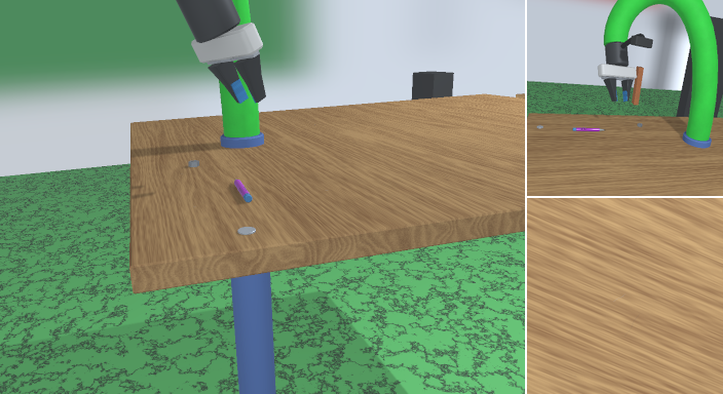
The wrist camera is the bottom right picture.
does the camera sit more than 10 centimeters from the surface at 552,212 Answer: yes
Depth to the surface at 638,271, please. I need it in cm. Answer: 28.5 centimeters
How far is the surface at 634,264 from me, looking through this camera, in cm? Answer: 28.6 centimeters
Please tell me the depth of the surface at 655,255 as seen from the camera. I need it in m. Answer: 0.286 meters
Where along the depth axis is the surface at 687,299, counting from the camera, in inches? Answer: 11.0 inches
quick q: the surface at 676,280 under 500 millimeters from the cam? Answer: yes
